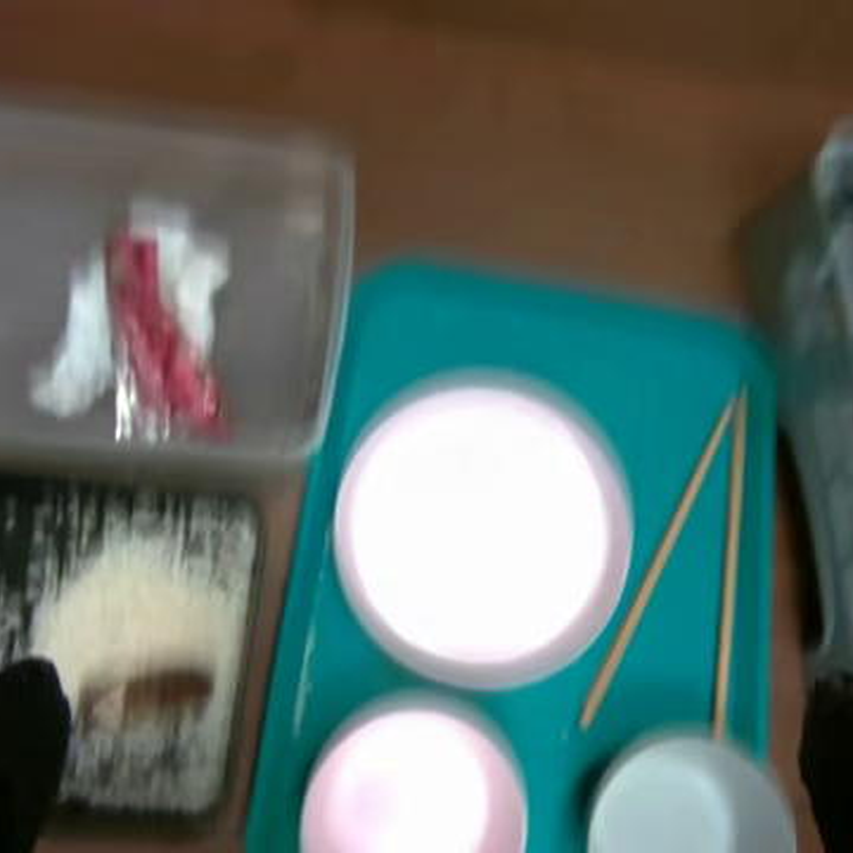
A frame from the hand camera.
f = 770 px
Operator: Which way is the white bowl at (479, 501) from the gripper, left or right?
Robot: Right!
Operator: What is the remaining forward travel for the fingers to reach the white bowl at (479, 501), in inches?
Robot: 14.0 in ahead.
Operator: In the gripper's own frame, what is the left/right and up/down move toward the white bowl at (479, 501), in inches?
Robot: It's 1.0 in right and 7.4 in down in the gripper's frame.
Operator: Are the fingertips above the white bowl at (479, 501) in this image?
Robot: No.
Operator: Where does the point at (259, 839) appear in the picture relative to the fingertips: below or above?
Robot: The point at (259, 839) appears below the fingertips in the picture.
